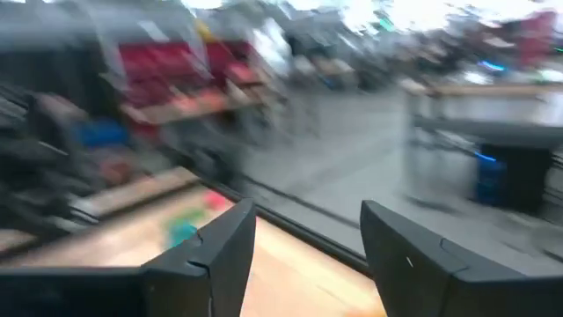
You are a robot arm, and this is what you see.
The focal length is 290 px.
[request] From the camera, how far is the point at (328, 83)? No need to be exact.
[reply] 4.4 m
[request] With the point at (272, 192) as zero, what's the depth of the point at (347, 77)? No need to be exact.
[reply] 2.0 m
[request] I want to know how far the point at (533, 245) is from the camera. No need to be exact.
[reply] 1.7 m
[request] Is the point at (296, 148) in excess of 7 m from the lens?
[reply] nope
[request] The point at (176, 192) is less than 1 m from camera, true?
[reply] yep
[request] Camera distance of the point at (383, 187)? No need to be exact.
[reply] 2.4 m
